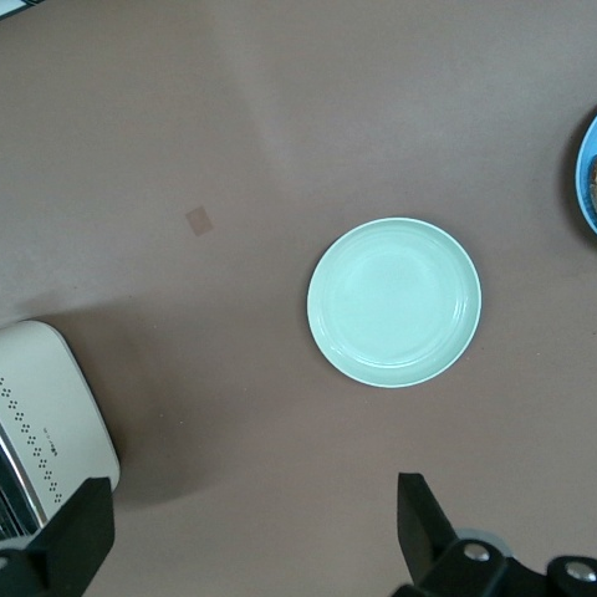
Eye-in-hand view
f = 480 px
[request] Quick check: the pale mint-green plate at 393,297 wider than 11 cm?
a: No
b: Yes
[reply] b
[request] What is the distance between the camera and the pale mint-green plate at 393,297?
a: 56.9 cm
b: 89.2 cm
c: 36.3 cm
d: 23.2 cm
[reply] a
